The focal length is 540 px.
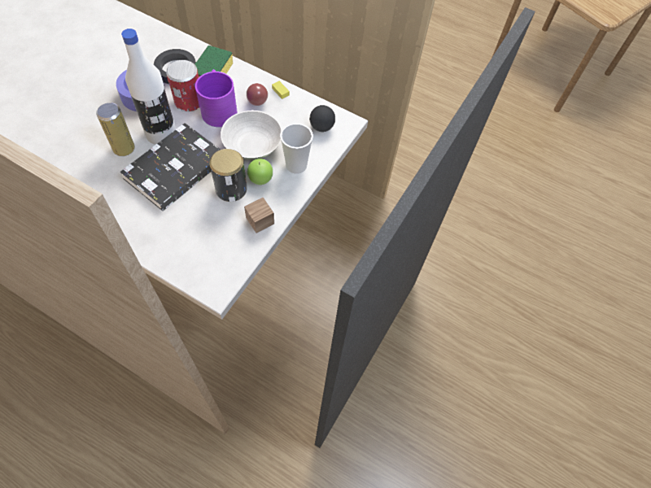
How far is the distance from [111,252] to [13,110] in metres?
0.94

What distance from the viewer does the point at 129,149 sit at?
51.32 inches

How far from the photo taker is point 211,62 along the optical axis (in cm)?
143.3

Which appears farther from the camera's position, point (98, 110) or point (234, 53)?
point (234, 53)

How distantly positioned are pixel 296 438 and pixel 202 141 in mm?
948

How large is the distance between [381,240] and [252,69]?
936 mm

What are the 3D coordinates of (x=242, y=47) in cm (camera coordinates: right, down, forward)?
(-28.8, -68.5, 189.1)

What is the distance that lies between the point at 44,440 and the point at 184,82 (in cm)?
115.7

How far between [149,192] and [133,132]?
8.48 inches

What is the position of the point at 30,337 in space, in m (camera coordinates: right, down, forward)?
(-0.976, 0.308, 1.796)

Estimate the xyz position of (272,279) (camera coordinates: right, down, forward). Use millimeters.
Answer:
(-191, 127, 1941)

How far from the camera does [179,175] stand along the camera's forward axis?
126.3 cm

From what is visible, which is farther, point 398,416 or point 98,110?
point 398,416

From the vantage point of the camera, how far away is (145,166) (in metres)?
1.27

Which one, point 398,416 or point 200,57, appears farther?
point 398,416

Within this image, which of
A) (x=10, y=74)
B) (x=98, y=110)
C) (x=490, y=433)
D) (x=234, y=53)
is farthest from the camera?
(x=234, y=53)

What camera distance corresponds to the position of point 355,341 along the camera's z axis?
3.194 ft

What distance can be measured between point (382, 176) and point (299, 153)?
0.84 metres

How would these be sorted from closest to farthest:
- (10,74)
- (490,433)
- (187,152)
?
(187,152) → (10,74) → (490,433)

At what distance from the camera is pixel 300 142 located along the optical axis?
4.246ft

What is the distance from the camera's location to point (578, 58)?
2.59m

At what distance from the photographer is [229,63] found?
145.9 cm

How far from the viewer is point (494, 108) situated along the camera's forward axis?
2.40 m
